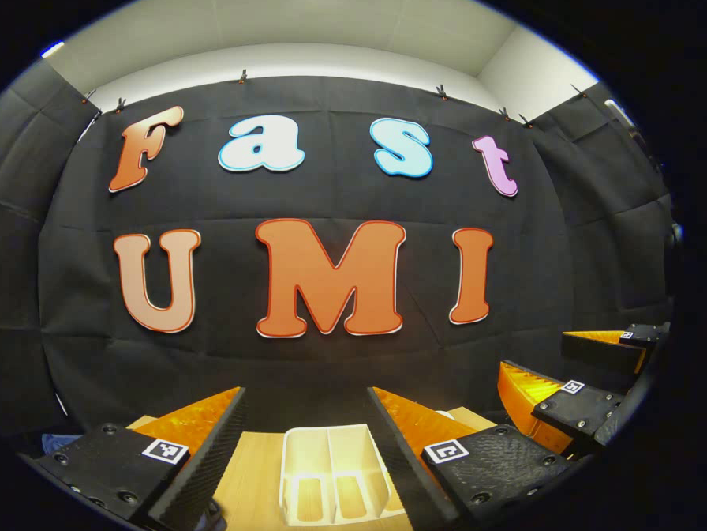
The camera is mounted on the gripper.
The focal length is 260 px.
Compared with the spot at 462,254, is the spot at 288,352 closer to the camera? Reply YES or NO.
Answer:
YES
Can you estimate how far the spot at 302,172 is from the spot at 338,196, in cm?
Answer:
~11.7 cm
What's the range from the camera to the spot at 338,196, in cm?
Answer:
~62.5 cm
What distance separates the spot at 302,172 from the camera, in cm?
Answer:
~60.7 cm
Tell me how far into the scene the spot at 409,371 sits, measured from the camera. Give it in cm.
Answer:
~65.6 cm
